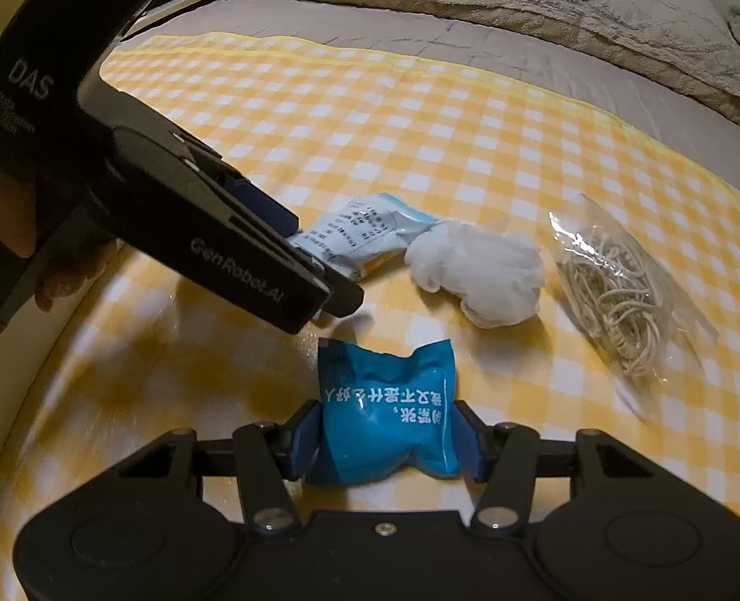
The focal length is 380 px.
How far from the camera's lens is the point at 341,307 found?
164mm

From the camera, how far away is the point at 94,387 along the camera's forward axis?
17.0 centimetres

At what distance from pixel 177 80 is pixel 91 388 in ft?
1.285

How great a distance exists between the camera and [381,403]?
13.0 cm

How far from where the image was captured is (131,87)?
373 mm

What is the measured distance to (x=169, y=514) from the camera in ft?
0.168

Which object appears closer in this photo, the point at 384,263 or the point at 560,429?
the point at 560,429

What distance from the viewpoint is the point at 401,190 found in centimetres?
25.5

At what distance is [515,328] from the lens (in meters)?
0.191

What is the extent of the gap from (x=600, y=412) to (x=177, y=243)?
7.73 inches

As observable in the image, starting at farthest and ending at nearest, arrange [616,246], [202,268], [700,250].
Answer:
1. [700,250]
2. [616,246]
3. [202,268]

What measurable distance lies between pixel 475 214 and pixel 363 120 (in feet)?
0.479

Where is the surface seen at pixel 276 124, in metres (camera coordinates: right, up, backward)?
(-0.087, 0.161, -0.316)

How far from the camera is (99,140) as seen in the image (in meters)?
0.079

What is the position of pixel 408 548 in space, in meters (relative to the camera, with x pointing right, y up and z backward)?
(0.005, -0.037, -0.048)

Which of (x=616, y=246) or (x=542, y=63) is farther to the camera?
(x=542, y=63)

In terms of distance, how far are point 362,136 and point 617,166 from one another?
23.5cm
